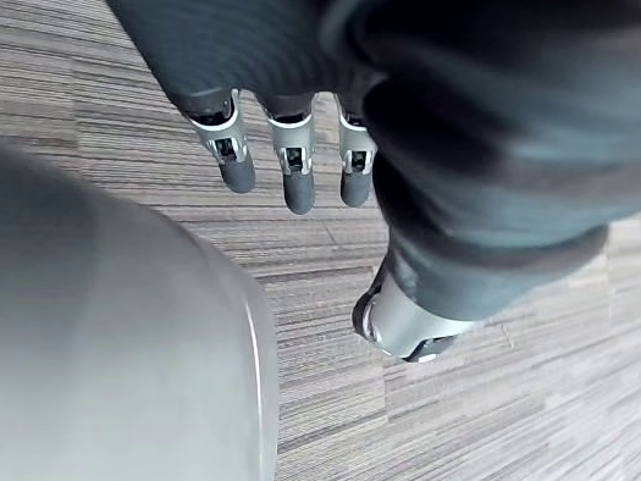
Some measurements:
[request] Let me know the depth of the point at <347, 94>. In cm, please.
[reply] It's 8.3 cm away.
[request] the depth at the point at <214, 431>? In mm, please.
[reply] 96 mm, roughly.
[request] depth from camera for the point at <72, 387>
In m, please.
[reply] That's 0.072 m.
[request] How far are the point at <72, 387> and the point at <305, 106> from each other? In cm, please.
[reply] 11.3 cm
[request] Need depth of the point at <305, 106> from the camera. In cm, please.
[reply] That's 14.2 cm.
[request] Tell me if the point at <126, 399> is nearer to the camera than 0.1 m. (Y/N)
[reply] Y
